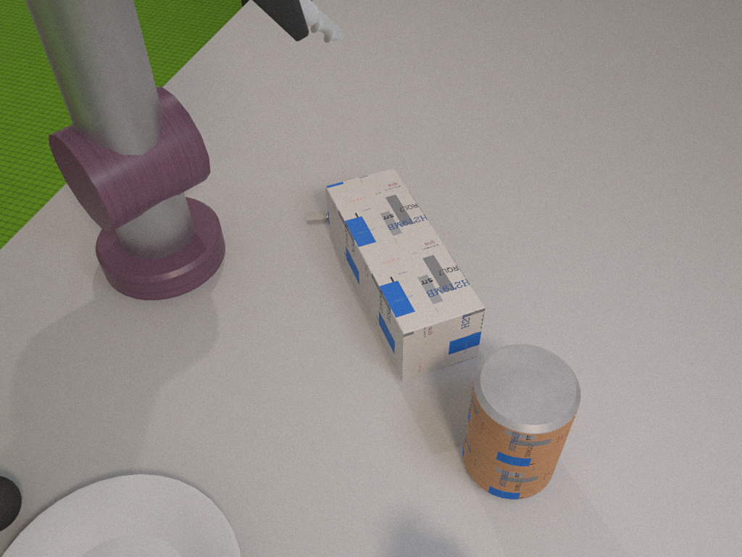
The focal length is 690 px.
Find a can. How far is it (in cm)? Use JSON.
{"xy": [519, 420], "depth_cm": 45.9}
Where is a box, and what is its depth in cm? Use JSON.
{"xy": [403, 275], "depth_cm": 60.2}
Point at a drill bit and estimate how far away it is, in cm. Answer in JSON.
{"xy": [320, 22], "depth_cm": 31.0}
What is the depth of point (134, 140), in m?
0.572
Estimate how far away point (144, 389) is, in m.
0.612
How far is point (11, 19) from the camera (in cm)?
290.7
